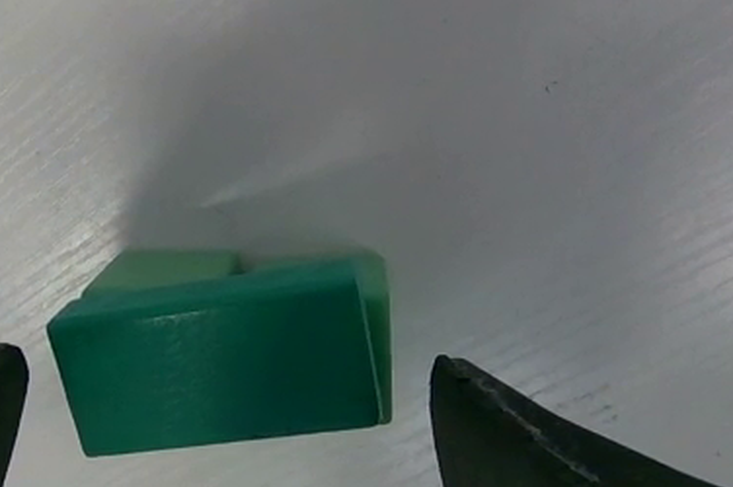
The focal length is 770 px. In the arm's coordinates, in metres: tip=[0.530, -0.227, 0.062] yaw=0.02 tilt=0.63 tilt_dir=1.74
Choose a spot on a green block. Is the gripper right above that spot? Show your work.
Green block: at (215, 365)
Where the gripper would land: (222, 369)
Gap right in the image ~ 0.000 m
Gap up in the image ~ 0.004 m
Image right, in the arm's axes = (cos(yaw), sin(yaw)) = (cos(0.02), sin(0.02)) = (1.000, 0.020)
Image up, in the arm's axes = (-sin(yaw), cos(yaw)) = (-0.020, 1.000)
Move = gap right * image right + gap up * image up = 0.000 * (1.000, 0.020) + 0.004 * (-0.020, 1.000) = (0.000, 0.004) m
Goal = tip + move = (0.530, -0.227) + (0.000, 0.004) = (0.530, -0.223) m
Length of the move = sqrt(0.000**2 + 0.004**2) = 0.004 m
Lined up (within 0.02 m)? 0.004 < 0.02, so yes
